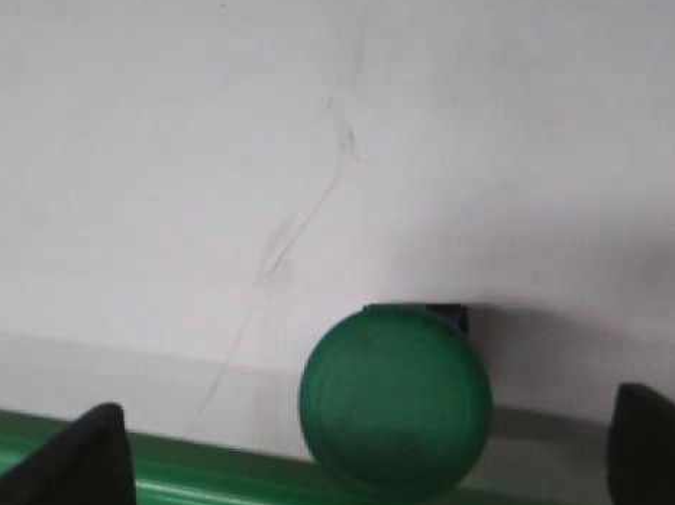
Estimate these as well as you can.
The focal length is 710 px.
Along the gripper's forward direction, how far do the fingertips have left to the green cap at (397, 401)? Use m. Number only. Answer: 0.025
